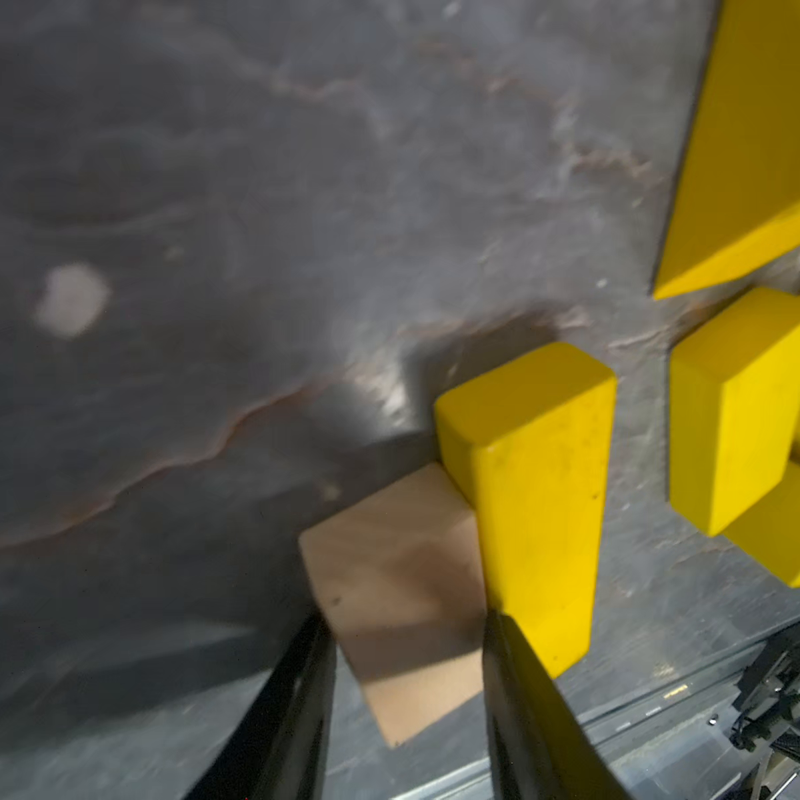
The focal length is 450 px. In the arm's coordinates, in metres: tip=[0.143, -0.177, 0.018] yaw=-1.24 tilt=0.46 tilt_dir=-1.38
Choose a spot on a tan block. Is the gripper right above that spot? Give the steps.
Tan block: at (395, 595)
Going straight down, the gripper lands at: (403, 641)
Error right in the image ≈ -0.004 m
Error up in the image ≈ 0.023 m
Image right, in the arm's axes = (cos(yaw), sin(yaw)) = (cos(-1.24), sin(-1.24)) = (0.325, -0.946)
Image up, in the arm's axes = (-sin(yaw), cos(yaw)) = (0.946, 0.325)
Move = error right × image right + error up × image up = -0.004 × (0.325, -0.946) + 0.023 × (0.946, 0.325) = (0.020, 0.011) m
New position = tip + move = (0.143, -0.177) + (0.020, 0.011) = (0.163, -0.166) m
Distance to move = √(0.020² + 0.011²) = 0.023 m
Lined up (within 0.02 m)? 0.023 ≥ 0.02, so no
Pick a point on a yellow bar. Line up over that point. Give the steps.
Yellow bar: at (532, 498)
Going straight down, the gripper lands at: (403, 641)
Error right in the image ≈ 0.022 m
Error up in the image ≈ 0.036 m
Image right, in the arm's axes = (cos(yaw), sin(yaw)) = (cos(-1.24), sin(-1.24)) = (0.325, -0.946)
Image up, in the arm's axes = (-sin(yaw), cos(yaw)) = (0.946, 0.325)
Move = error right × image right + error up × image up = 0.022 × (0.325, -0.946) + 0.036 × (0.946, 0.325) = (0.041, -0.009) m
New position = tip + move = (0.143, -0.177) + (0.041, -0.009) = (0.184, -0.186) m
Distance to move = √(0.041² + (-0.009)²) = 0.042 m
Lined up before the move (within 0.02 m)? 0.042 ≥ 0.02, so no
